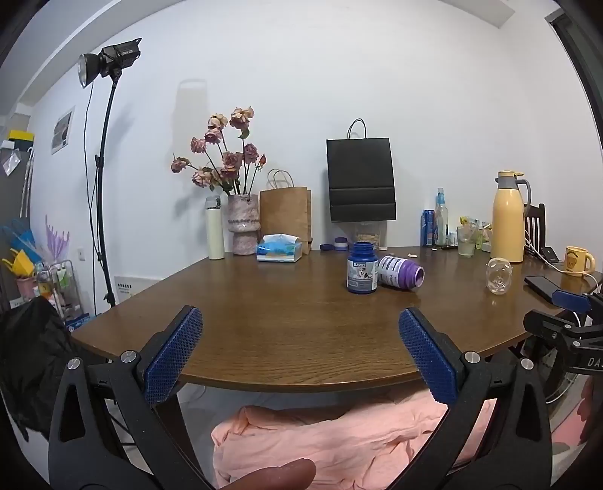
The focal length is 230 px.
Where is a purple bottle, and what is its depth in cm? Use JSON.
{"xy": [398, 273], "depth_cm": 43.4}
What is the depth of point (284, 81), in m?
0.89
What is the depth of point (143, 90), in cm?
90.6
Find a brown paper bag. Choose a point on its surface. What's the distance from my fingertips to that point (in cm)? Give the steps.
Where the fingertips would meet: pixel (299, 300), depth: about 13.1 cm
Brown paper bag: pixel (285, 210), depth: about 90.3 cm
Ahead = object depth - fingertip depth = 90.3 - 13.1 = 77.2 cm
Right of the fingertips: about -5.3 cm
Down from the fingertips: about -14.9 cm
Distance = sqrt(ahead^2 + right^2 + down^2) = sqrt(77.2^2 + (-5.3)^2 + (-14.9)^2) = 78.8 cm
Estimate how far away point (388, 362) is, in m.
0.23
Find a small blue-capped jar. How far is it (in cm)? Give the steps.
Location: (363, 261)
Opposite edges: (347, 267), (377, 268)
Span in pixels = sqrt((377 - 347)^2 + (268 - 267)^2) = 30 px
Physical span: about 5.9 cm
Distance from the camera = focal length * physical span / span in pixels = 230 * 5.9 / 30 = 45.2 cm
